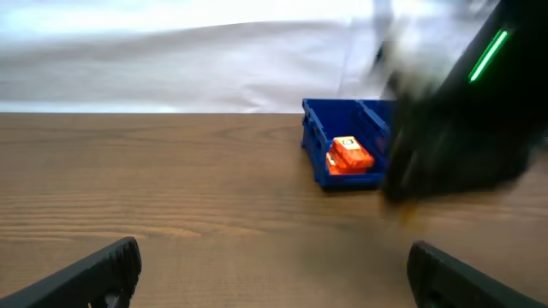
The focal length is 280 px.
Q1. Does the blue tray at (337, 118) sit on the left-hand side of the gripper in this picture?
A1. nope

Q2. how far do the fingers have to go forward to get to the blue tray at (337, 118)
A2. 40 cm

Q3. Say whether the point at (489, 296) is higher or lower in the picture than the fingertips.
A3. lower

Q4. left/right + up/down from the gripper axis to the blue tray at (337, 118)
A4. right by 10 cm, then down by 9 cm

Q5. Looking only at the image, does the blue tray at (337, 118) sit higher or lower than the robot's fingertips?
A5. higher

